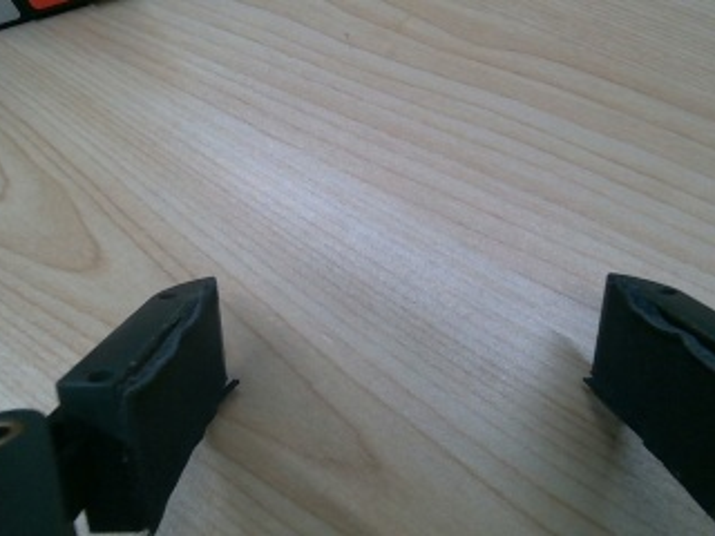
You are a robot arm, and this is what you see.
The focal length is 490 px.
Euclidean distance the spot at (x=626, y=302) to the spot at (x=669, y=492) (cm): 4.3
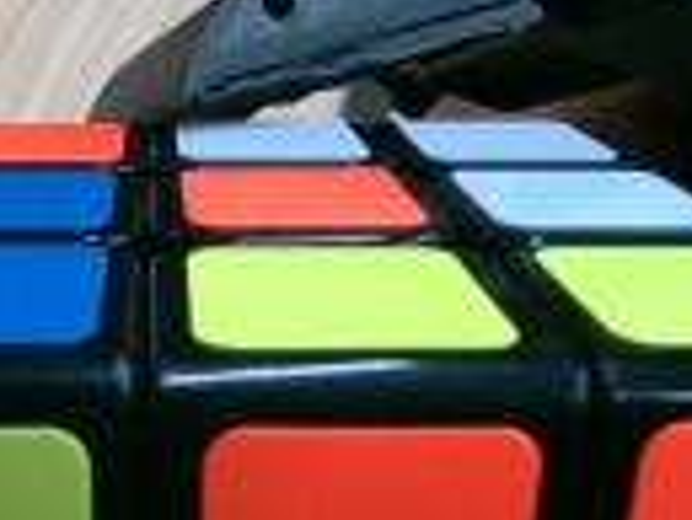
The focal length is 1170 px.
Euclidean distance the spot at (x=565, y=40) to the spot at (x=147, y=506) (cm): 8.3
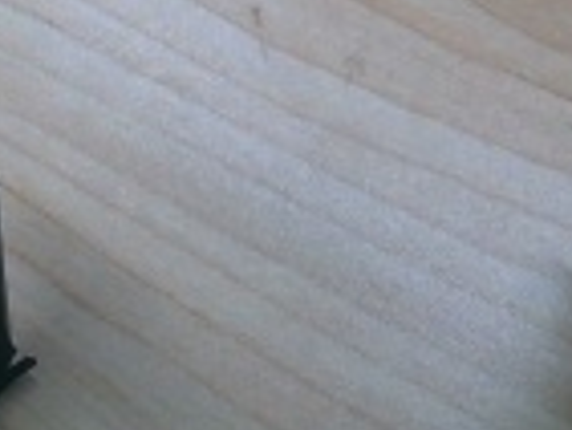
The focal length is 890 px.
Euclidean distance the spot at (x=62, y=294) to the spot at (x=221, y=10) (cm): 4.8
